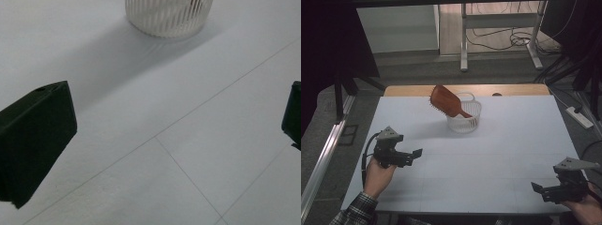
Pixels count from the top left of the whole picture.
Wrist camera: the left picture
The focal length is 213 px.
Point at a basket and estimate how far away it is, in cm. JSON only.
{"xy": [170, 13], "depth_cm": 25.5}
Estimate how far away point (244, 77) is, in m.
0.275
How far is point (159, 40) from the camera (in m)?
0.288
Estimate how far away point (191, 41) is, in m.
0.297
